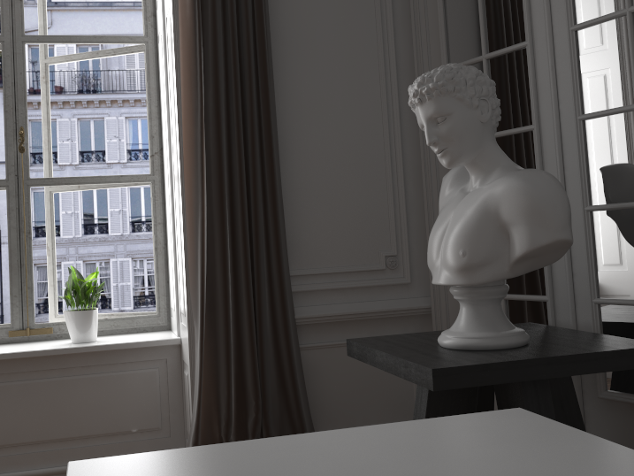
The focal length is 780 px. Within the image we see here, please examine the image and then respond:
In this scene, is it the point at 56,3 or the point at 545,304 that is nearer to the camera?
the point at 545,304

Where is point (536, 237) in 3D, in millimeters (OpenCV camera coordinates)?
(636, -3, 2301)

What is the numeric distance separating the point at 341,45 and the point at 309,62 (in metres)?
0.18

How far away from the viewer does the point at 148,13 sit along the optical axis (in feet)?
13.2

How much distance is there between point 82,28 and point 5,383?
13.4 ft

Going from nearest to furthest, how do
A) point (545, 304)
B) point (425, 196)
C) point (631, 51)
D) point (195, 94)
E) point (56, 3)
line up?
1. point (631, 51)
2. point (545, 304)
3. point (195, 94)
4. point (425, 196)
5. point (56, 3)

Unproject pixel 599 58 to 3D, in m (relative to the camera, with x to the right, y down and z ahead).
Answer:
(1.01, -0.64, 2.80)

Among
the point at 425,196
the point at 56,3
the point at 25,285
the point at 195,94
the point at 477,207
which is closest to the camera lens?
the point at 477,207

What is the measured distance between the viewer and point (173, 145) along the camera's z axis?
11.8 ft

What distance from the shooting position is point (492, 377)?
7.27ft

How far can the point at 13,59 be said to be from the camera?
12.7ft

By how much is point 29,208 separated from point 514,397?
8.43ft

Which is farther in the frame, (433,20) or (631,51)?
(433,20)

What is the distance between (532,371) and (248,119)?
5.53 ft

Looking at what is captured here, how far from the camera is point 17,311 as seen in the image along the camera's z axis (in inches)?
151

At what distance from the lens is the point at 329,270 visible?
3.59 meters

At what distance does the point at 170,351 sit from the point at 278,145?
3.67 ft

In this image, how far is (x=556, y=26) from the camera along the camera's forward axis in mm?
2949

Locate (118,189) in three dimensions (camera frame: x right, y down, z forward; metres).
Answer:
(-1.74, -0.42, 6.77)

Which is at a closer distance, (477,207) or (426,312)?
(477,207)

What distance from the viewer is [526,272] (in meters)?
2.42

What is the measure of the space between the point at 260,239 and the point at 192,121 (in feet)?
1.92

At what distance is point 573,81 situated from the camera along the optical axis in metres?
2.89
